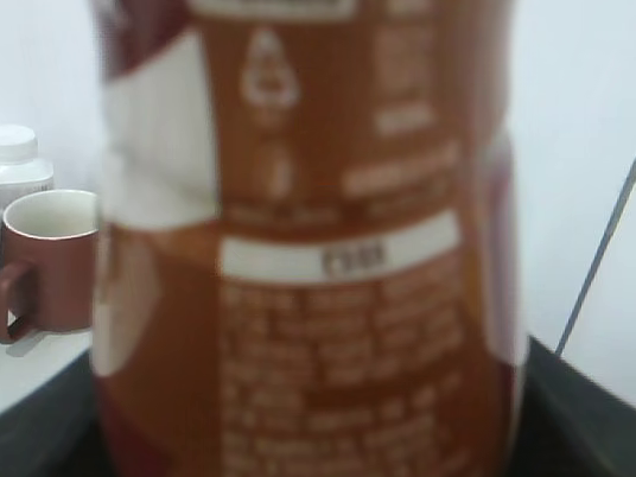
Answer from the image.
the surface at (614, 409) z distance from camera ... 3 in
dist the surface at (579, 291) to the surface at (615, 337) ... 2 in
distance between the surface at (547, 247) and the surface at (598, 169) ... 3 in
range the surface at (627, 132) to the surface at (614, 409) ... 15 in
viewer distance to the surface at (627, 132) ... 16 in
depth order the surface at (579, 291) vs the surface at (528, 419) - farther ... The surface at (579, 291)
